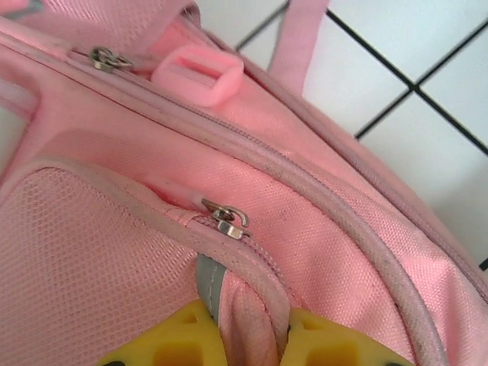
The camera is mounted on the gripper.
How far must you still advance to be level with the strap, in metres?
The strap is 0.179 meters ahead.
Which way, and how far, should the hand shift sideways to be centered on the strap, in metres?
0.036 meters right to line up with the strap.
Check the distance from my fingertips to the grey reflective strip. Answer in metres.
Roughly 0.022 meters.
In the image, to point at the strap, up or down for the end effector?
Direction: up.
